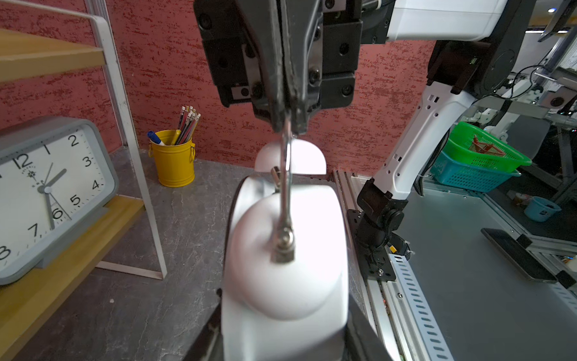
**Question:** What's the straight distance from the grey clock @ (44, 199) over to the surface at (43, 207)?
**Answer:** about 0.8 cm

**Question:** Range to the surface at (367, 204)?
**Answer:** about 45.8 cm

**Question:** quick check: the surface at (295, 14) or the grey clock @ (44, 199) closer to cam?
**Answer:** the surface at (295, 14)

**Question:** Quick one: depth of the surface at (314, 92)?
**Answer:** about 13.7 cm

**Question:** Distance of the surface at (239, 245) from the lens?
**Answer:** about 6.7 cm

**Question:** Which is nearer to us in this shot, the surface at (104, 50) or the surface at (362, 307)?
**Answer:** the surface at (104, 50)

